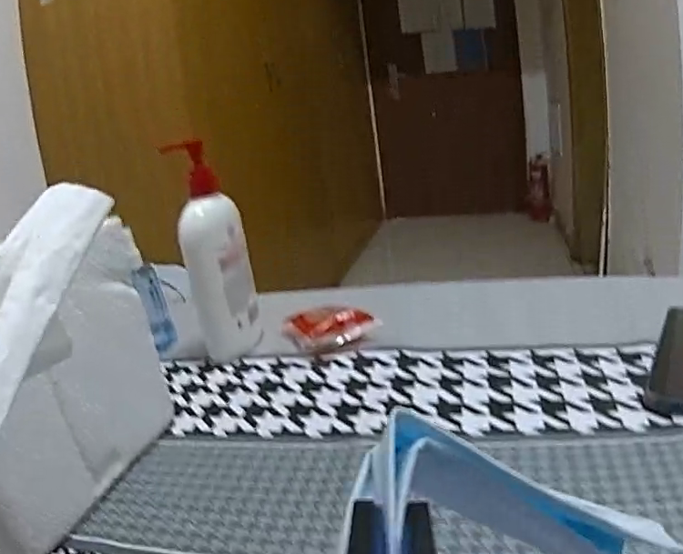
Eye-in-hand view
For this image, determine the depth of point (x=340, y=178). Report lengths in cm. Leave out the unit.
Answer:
303.4
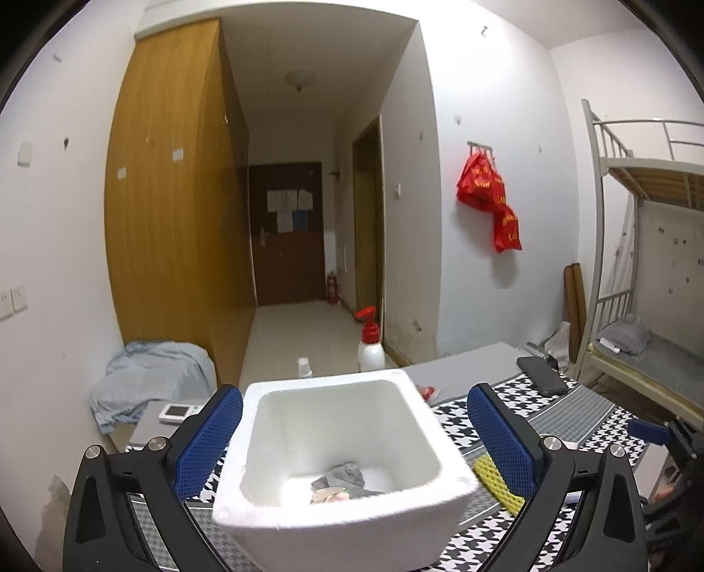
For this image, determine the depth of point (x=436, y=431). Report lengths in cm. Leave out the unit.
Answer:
19.6
